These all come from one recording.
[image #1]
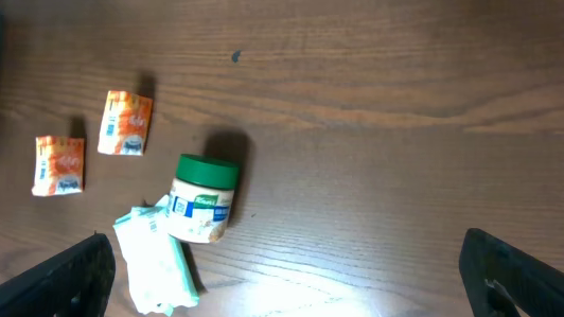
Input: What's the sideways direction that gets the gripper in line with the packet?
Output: left
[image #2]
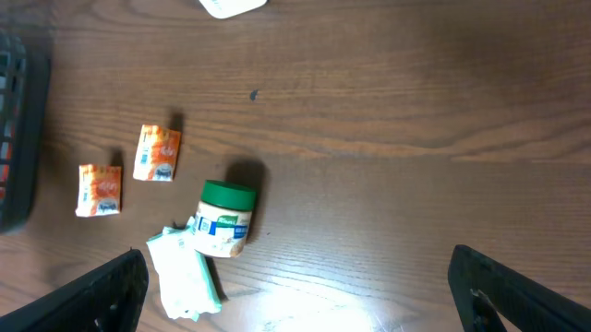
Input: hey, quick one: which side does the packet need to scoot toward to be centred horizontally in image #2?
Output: right
